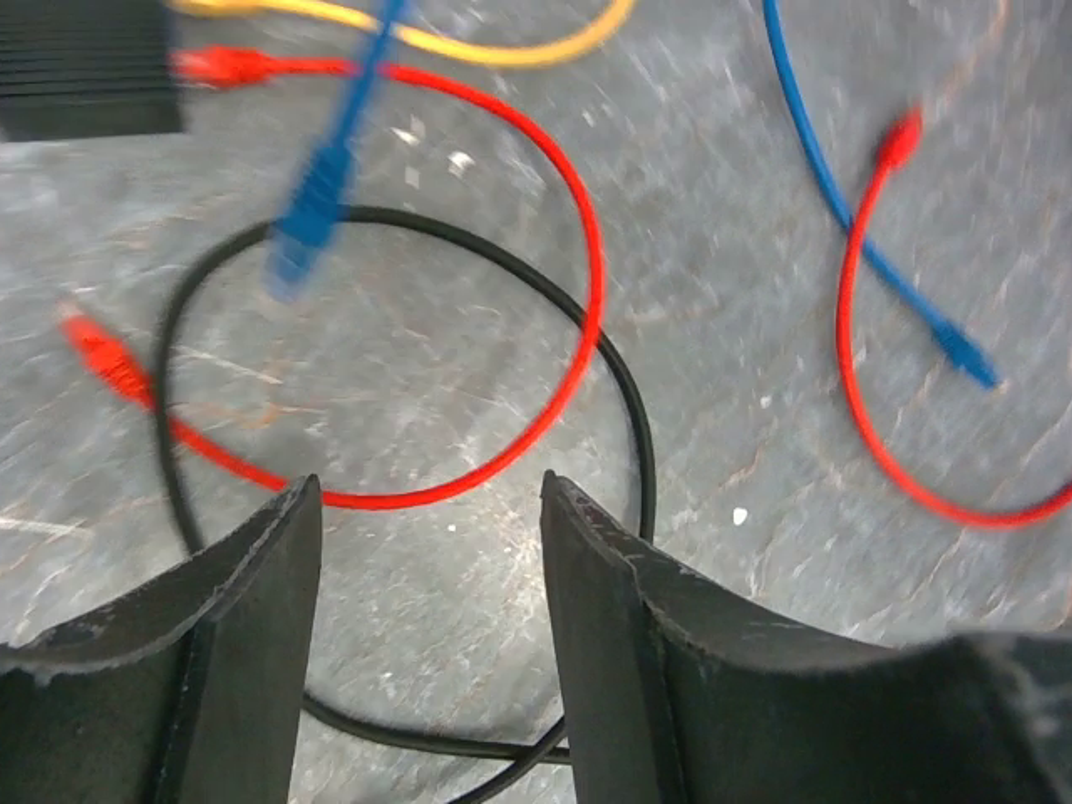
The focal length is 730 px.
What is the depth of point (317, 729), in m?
0.282
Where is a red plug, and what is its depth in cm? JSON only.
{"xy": [225, 67], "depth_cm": 27.1}
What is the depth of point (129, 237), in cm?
27.4
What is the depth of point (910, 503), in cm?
35.1
